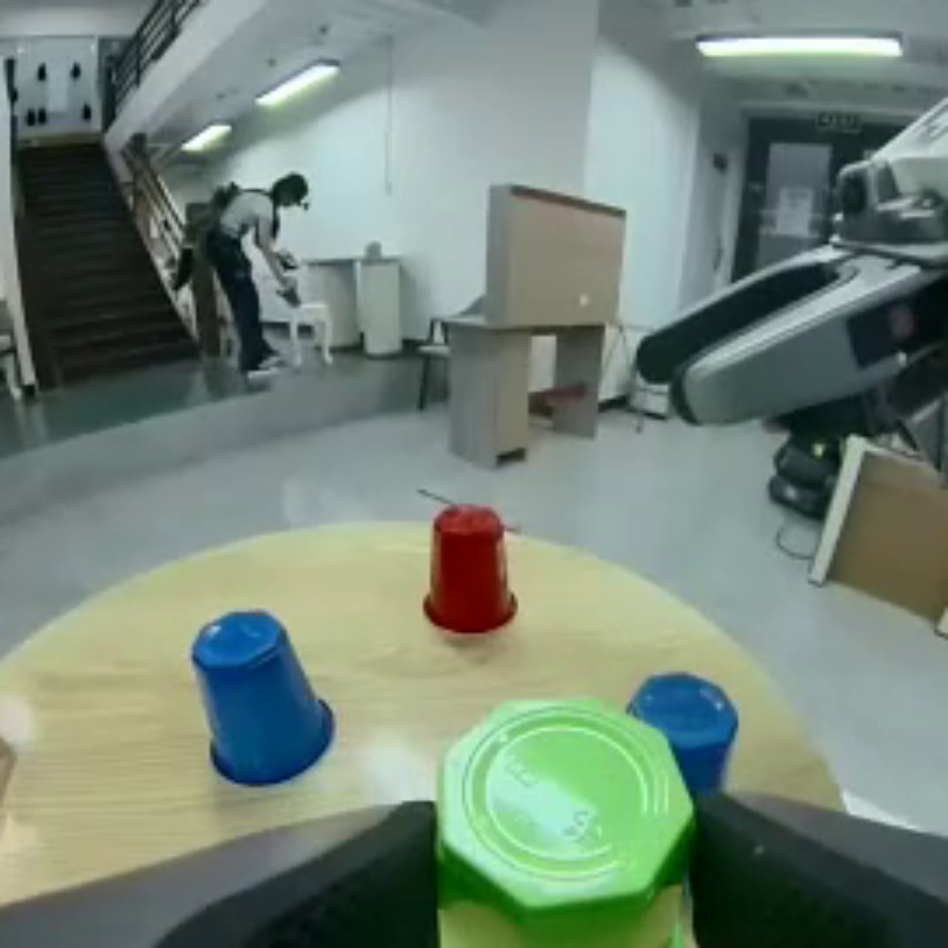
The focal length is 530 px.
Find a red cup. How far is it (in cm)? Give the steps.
Position in the image: (467, 599)
Opposite edges: (470, 508), (470, 631)
Size in pixels = 631 - 508 = 123 px
True size ≈ 8.9 cm
Distance from the camera = focal length * true size / size in pixels = 530 * 8.9 / 123 = 38.3 cm
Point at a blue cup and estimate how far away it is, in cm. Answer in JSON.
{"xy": [267, 718], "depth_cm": 24.8}
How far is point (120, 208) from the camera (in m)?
3.187
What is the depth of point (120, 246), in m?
3.214
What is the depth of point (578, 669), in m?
0.357
